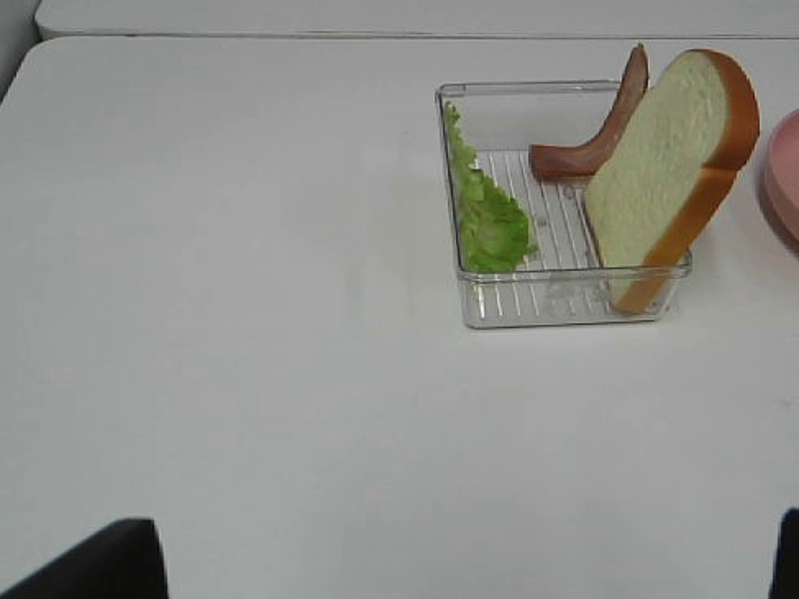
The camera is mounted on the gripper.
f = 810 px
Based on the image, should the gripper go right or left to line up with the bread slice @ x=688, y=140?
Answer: right
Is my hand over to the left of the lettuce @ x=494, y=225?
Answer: yes
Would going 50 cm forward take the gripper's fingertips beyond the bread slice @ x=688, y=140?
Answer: yes
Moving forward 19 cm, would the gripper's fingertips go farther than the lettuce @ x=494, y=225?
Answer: no
